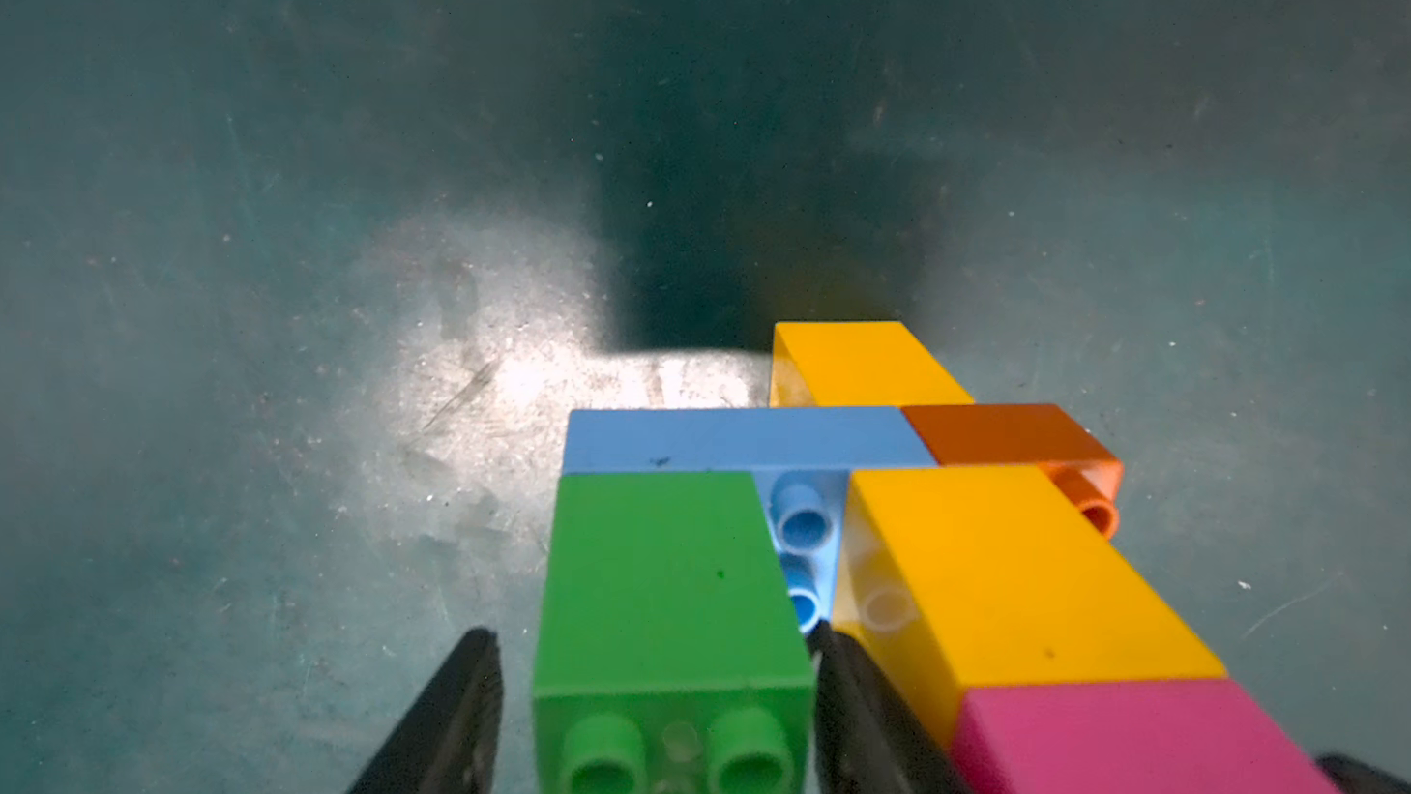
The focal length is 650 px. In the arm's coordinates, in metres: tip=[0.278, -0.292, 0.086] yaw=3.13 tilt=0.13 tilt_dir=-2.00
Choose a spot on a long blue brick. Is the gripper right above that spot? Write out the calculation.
Long blue brick: at (803, 449)
Spot straight below the gripper: (657, 675)
Gap right in the image ≈ 0.026 m
Gap up in the image ≈ 0.021 m
Image right, in the arm's axes = (cos(yaw), sin(yaw)) = (cos(3.13), sin(3.13)) = (-1.000, 0.012)
Image up, in the arm's axes = (-sin(yaw), cos(yaw)) = (-0.012, -1.000)
Move = gap right × image right + gap up × image up = 0.026 × (-1.000, 0.012) + 0.021 × (-0.012, -1.000) = (-0.026, -0.021) m
Goal = tip + move = (0.278, -0.292) + (-0.026, -0.021) = (0.252, -0.313) m
Length of the move = √((-0.026)² + (-0.021)²) = 0.033 m
Lined up (within 0.02 m)? 0.033 ≥ 0.02, so no
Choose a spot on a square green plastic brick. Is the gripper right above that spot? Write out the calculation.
Square green plastic brick: at (674, 670)
Spot straight below the gripper: (657, 675)
Gap right in the image ≈ 0.001 m
Gap up in the image ≈ 0.019 m
Image right, in the arm's axes = (cos(yaw), sin(yaw)) = (cos(3.13), sin(3.13)) = (-1.000, 0.012)
Image up, in the arm's axes = (-sin(yaw), cos(yaw)) = (-0.012, -1.000)
Move = gap right × image right + gap up × image up = 0.001 × (-1.000, 0.012) + 0.019 × (-0.012, -1.000) = (-0.001, -0.019) m
Goal = tip + move = (0.278, -0.292) + (-0.001, -0.019) = (0.277, -0.311) m
Length of the move = √((-0.001)² + (-0.019)²) = 0.019 m
Lined up (within 0.02 m)? 0.019 < 0.02, so yes
